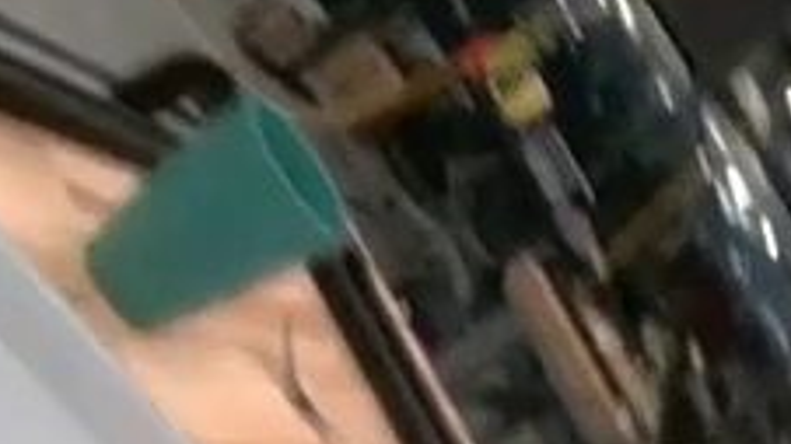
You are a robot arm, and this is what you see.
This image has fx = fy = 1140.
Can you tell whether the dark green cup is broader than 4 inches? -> no
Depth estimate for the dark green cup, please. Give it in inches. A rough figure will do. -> 19 inches
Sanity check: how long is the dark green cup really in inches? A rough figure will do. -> 5 inches
